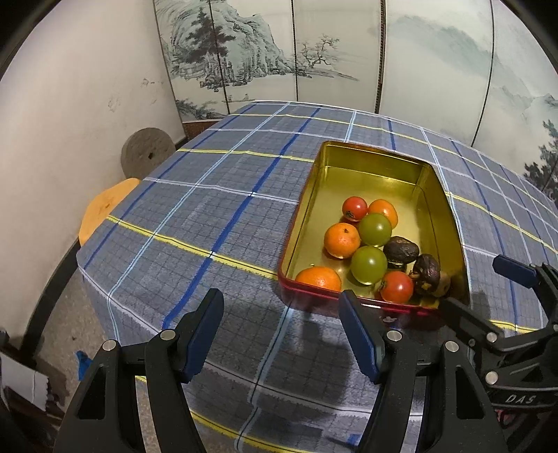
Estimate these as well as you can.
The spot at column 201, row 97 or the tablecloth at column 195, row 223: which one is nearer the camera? tablecloth at column 195, row 223
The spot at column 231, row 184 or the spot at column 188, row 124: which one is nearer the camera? spot at column 231, row 184
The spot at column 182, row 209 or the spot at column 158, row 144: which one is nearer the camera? spot at column 182, row 209
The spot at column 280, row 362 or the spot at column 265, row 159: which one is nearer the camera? spot at column 280, row 362
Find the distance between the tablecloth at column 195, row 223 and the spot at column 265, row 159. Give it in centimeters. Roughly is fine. 17
